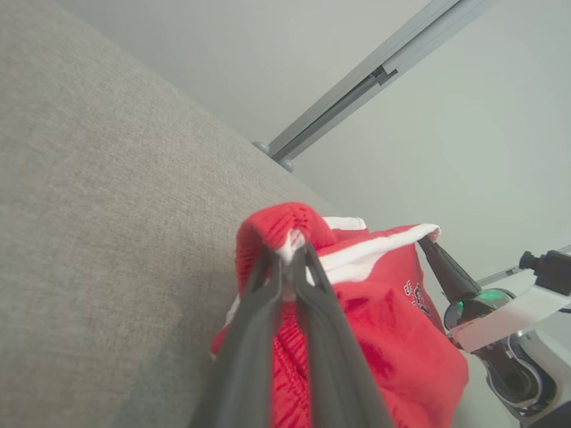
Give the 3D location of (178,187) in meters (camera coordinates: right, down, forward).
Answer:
(-0.058, -0.014, 0.161)

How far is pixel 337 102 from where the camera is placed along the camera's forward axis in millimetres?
546

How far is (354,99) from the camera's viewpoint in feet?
1.778

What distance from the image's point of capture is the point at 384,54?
1.583ft

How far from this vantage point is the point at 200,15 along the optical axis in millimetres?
417

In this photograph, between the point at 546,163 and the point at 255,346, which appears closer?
the point at 255,346

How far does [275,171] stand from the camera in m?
0.280

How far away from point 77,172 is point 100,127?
0.112ft

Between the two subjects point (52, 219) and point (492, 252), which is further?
point (492, 252)

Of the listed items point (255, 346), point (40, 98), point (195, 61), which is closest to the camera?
point (255, 346)

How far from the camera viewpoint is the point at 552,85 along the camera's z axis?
537 millimetres

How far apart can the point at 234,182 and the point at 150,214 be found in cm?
7.8

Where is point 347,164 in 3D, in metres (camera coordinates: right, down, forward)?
(0.136, -0.108, 0.647)

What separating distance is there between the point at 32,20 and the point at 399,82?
516 millimetres

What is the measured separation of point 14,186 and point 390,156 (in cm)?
64.0

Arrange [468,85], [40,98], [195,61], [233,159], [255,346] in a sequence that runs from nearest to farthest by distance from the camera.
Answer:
[255,346] → [40,98] → [233,159] → [195,61] → [468,85]

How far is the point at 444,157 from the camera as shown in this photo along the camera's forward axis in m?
0.653

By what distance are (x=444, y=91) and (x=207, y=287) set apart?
581mm

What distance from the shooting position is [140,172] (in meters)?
0.147

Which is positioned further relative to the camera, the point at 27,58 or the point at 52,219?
the point at 27,58

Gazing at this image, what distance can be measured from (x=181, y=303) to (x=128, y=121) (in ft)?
0.341

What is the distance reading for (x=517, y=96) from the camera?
1.807 ft

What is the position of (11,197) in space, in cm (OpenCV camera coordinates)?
(-9.2, -0.5, 9.7)
